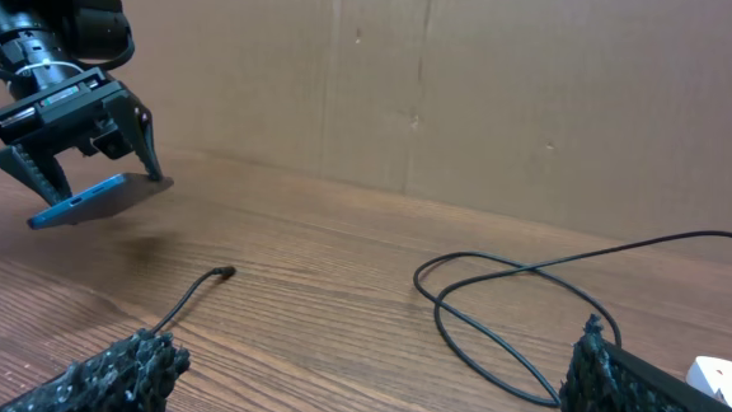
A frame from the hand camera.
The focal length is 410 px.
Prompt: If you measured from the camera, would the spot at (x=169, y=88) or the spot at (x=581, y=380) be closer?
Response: spot at (x=581, y=380)

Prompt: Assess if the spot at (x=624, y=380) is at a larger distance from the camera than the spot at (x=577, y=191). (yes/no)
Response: No

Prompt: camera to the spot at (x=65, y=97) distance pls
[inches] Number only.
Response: 13.6

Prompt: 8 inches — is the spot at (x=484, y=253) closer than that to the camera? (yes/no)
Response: No

